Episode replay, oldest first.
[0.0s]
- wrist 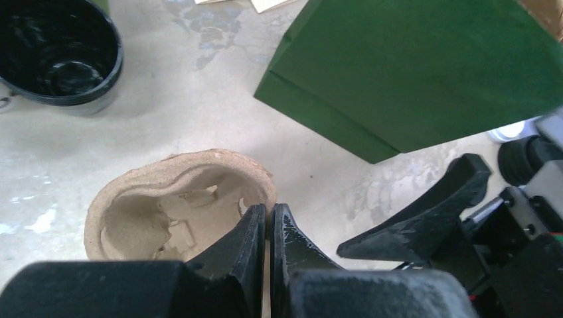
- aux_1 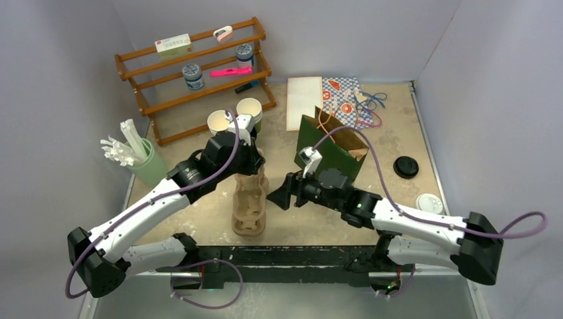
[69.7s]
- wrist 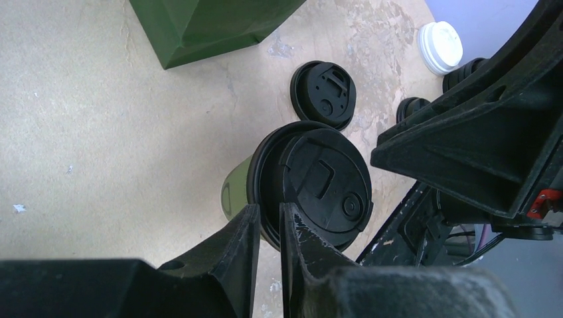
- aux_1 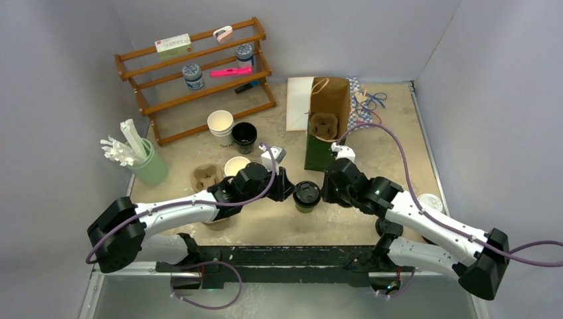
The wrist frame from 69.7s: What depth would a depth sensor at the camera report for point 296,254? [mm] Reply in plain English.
Measured from the camera, point 296,254 is 83mm away.
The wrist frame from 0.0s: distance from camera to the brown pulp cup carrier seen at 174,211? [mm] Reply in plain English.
The image puts the brown pulp cup carrier seen at 174,211 at a depth of 180mm.
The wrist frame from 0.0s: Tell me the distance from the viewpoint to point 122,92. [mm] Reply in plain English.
The z-distance from the camera to point 122,92 is 324mm.
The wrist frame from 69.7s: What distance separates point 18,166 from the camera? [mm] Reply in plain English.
Measured from the camera, point 18,166 is 193mm away.
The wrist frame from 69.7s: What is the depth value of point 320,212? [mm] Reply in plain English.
Along the camera's viewing axis, point 320,212 is 164mm out.
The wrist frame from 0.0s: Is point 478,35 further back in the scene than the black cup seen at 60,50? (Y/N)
N
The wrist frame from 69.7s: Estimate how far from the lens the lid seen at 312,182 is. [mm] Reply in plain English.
The distance between the lens and the lid seen at 312,182 is 165mm.
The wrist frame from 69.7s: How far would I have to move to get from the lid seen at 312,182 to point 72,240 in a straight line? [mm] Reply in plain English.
Straight-line distance, the lid seen at 312,182 to point 72,240: 177mm.
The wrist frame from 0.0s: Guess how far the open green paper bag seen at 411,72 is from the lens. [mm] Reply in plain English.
The image puts the open green paper bag seen at 411,72 at a depth of 242mm.
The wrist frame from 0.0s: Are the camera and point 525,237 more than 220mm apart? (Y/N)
N
